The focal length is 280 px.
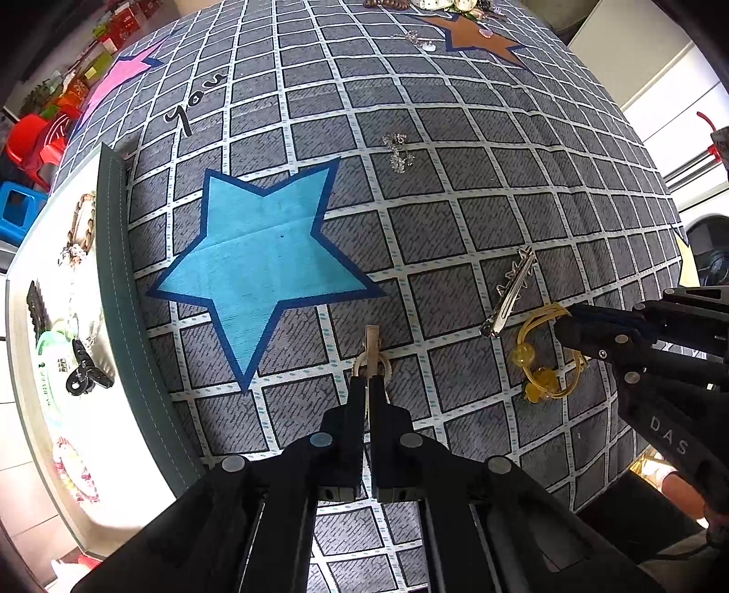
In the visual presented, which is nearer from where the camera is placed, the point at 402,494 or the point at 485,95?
the point at 402,494

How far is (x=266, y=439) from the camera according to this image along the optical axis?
0.130m

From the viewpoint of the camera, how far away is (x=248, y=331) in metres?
0.136

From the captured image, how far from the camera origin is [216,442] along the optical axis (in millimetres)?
128

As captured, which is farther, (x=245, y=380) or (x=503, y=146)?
(x=503, y=146)

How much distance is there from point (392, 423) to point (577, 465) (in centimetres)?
15.9

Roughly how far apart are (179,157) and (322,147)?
0.353ft

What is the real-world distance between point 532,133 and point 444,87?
0.260 feet

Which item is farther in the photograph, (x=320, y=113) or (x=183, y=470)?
(x=320, y=113)

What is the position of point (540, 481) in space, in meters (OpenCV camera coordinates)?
(0.111, 0.109, 0.131)

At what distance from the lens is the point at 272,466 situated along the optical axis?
0.067 meters

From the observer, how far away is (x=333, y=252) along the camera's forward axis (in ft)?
0.470

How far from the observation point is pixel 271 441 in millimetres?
130

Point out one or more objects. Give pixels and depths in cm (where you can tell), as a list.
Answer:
- grey checked cloth [456, 151]: 15.5 cm
- white tray [28, 347]
- beige hair clip [372, 349]: 13.3 cm

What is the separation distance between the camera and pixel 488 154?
0.157 meters

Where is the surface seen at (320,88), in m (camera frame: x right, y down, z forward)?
(-0.035, -0.164, 0.157)

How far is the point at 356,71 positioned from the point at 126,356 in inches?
9.69

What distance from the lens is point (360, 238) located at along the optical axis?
0.145 meters
